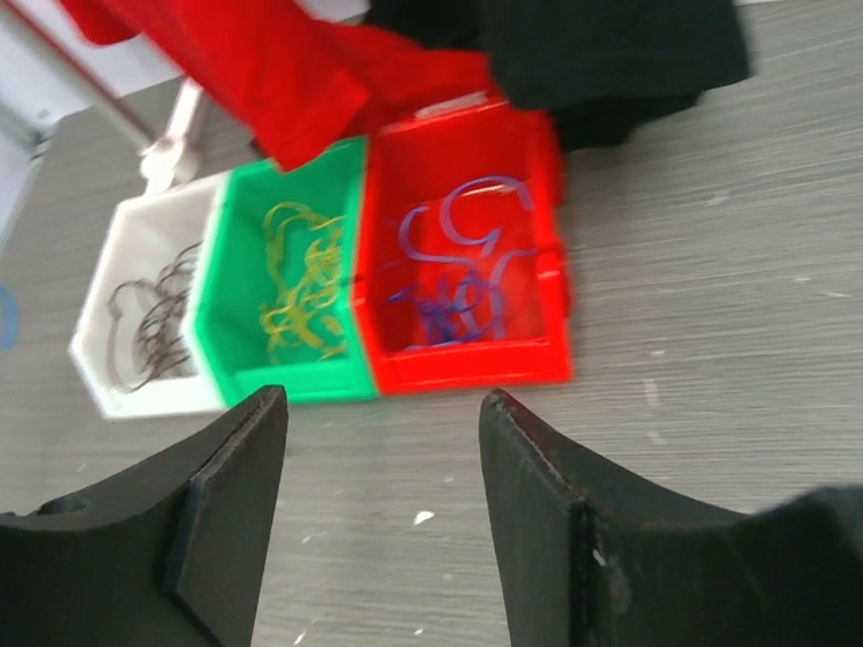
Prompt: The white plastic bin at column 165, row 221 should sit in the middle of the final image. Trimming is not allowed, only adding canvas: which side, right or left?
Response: left

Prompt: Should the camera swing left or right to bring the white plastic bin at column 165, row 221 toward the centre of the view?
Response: left

